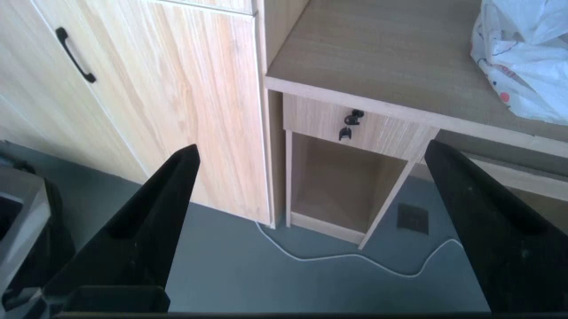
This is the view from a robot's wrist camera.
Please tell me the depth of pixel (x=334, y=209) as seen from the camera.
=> ~99.8 centimetres
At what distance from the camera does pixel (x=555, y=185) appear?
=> ~52.2 centimetres
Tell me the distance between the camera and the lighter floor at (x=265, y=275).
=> ~100.0 centimetres
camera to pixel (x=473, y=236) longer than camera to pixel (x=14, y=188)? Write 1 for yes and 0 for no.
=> 0
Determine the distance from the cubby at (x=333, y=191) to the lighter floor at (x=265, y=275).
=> ~37.1 centimetres
